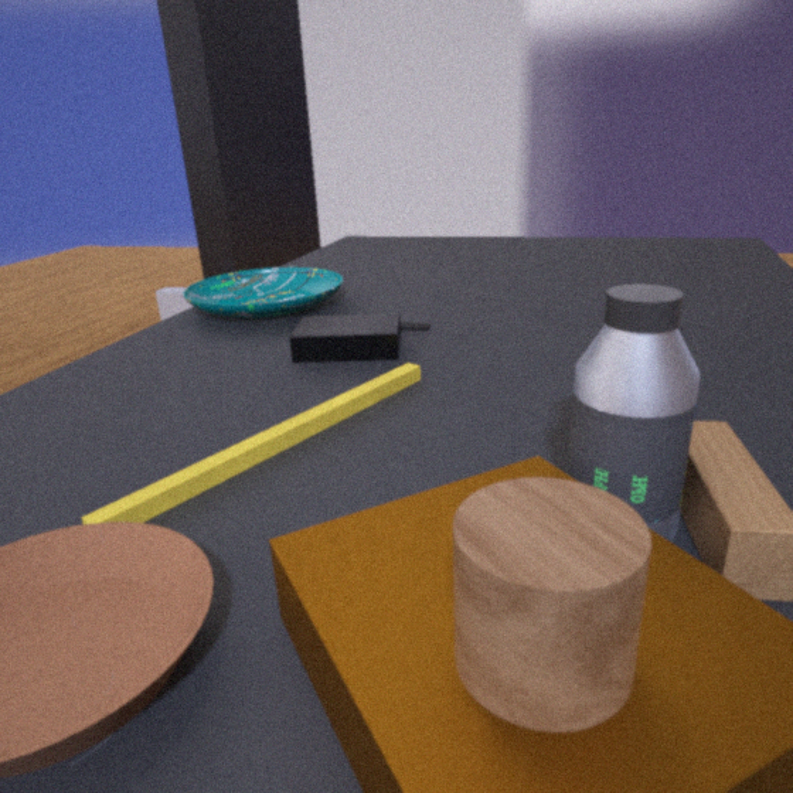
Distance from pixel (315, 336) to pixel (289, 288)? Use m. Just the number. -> 0.262
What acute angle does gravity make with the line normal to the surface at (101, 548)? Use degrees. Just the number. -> 57
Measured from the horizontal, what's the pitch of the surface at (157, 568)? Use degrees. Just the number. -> 57
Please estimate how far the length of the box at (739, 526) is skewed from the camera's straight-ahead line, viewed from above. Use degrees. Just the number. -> 10
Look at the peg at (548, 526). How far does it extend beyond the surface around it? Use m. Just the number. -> 0.045
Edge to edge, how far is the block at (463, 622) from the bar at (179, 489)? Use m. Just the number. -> 0.111
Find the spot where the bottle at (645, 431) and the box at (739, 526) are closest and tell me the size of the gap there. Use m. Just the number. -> 0.004
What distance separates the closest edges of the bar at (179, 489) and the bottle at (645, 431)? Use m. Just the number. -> 0.167
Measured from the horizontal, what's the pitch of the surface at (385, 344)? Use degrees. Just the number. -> 90
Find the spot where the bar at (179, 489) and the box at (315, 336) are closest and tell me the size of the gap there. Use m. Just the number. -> 0.039
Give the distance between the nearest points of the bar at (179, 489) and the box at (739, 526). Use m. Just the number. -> 0.196
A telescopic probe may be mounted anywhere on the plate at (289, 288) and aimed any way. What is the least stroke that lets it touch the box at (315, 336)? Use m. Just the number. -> 0.061
